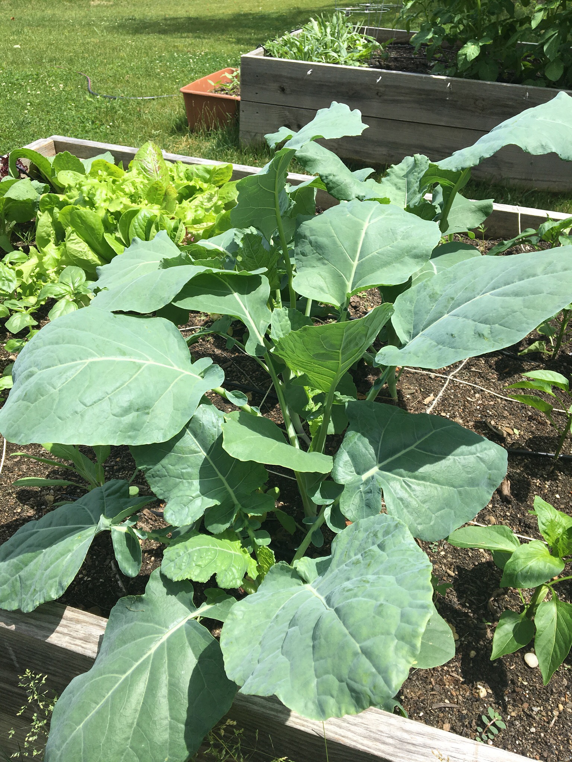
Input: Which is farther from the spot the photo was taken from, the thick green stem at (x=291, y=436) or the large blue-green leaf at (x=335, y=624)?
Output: The thick green stem.
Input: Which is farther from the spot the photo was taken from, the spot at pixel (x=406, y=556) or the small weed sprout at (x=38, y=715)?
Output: The small weed sprout at (x=38, y=715).
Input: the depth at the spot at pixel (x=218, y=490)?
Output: 1033 mm.
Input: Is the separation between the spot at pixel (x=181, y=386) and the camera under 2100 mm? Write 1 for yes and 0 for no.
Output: 1
